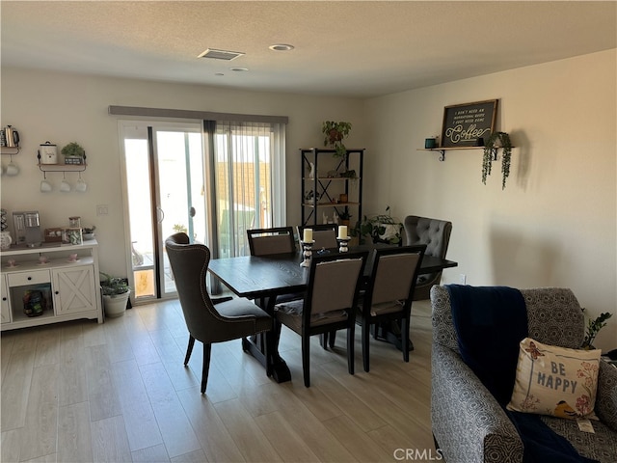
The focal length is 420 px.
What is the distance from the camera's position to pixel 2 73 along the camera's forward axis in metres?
3.85

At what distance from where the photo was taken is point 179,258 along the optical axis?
2.68 m

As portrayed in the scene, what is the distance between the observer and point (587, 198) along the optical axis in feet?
11.1

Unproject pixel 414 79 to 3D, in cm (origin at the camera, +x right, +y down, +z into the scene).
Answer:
(109, -157, 433)

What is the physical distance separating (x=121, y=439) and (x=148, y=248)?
268cm

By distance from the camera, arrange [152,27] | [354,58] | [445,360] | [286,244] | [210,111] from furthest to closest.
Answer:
1. [210,111]
2. [286,244]
3. [354,58]
4. [152,27]
5. [445,360]

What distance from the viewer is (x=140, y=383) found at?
9.89 feet

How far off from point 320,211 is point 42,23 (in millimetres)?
3814

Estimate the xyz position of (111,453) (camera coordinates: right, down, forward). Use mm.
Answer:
(-1071, 1207, 2279)

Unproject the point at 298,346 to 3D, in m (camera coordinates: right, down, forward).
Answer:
(-0.09, 1.00, 3.64)

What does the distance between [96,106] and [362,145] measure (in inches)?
131

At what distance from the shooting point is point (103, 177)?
438cm

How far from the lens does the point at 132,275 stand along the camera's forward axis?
468 cm

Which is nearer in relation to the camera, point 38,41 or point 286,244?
point 38,41

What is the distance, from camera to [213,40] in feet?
9.36

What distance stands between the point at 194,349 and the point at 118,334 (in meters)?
0.86

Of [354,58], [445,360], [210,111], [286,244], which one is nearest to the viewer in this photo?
[445,360]

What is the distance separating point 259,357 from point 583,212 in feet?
9.39

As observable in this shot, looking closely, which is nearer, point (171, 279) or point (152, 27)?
point (152, 27)

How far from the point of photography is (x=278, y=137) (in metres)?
5.27

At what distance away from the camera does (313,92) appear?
5.11 m

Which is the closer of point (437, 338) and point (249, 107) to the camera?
point (437, 338)

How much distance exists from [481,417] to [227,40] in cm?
266
